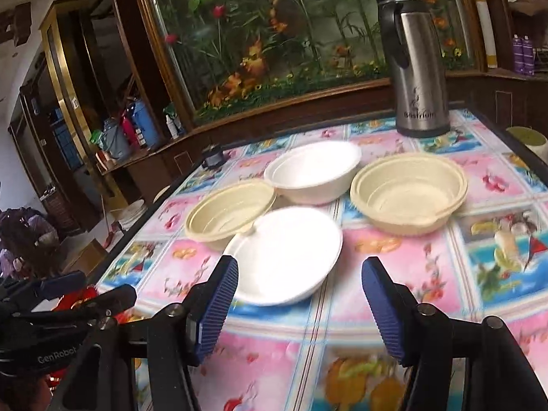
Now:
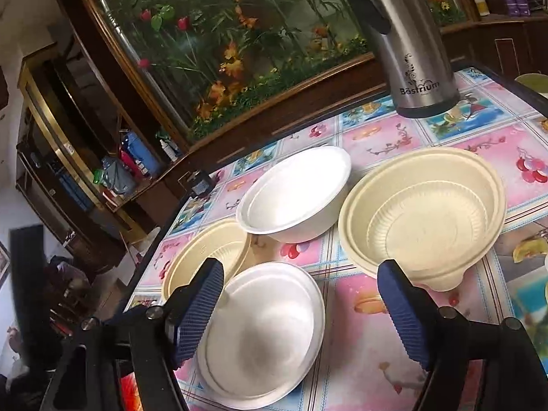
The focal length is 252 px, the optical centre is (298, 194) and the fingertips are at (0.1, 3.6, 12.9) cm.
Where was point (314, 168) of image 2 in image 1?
[329, 155]
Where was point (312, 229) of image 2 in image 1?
[325, 195]
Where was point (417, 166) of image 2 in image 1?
[410, 164]
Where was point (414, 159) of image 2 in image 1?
[410, 159]
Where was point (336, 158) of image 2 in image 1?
[350, 148]
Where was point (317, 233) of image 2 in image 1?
[327, 200]
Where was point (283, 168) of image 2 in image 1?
[305, 149]
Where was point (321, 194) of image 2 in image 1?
[336, 171]
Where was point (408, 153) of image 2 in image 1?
[406, 154]
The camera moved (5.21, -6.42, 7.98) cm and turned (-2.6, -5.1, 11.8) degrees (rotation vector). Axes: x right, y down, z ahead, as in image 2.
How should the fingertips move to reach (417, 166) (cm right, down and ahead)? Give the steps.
Same point in image 1: (410, 164)
Lens distortion: too large to triangulate
Depth by eye ≈ 23.4 cm
Right of the camera ≈ 12.1 cm
Down from the camera ≈ -2.9 cm
Offset = (right, down, depth) − fingertips = (12.1, -2.9, 23.4) − (0.1, 3.6, 12.9) = (12.0, -6.5, 10.5) cm
Between the fingers? no
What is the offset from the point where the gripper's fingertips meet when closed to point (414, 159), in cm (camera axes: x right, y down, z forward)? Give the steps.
Same point in image 1: (410, 159)
Lens distortion: too large to triangulate
Depth by eye ≈ 23.4 cm
Right of the camera ≈ 11.8 cm
Down from the camera ≈ -3.5 cm
Offset = (right, down, depth) − fingertips = (11.8, -3.5, 23.4) − (0.1, 3.6, 12.9) = (11.7, -7.1, 10.5) cm
Between the fingers? no
